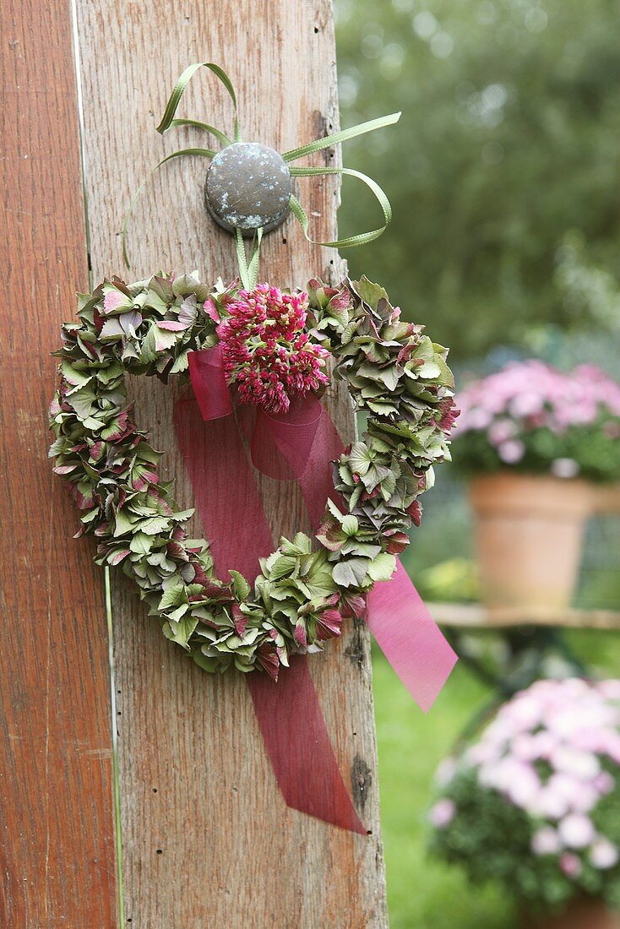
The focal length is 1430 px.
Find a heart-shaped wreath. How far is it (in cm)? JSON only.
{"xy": [265, 379], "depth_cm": 79.4}
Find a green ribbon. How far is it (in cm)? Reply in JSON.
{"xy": [289, 156], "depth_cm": 86.2}
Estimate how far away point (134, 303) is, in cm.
81.0
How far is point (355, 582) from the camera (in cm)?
83.2
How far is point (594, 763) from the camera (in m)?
1.380
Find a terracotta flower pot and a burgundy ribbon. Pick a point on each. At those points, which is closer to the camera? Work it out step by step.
Terracotta flower pot: pixel (529, 539), depth ~ 160.5 cm
Burgundy ribbon: pixel (256, 540), depth ~ 86.8 cm
Comparison: 86.8 < 160.5
Closer: burgundy ribbon
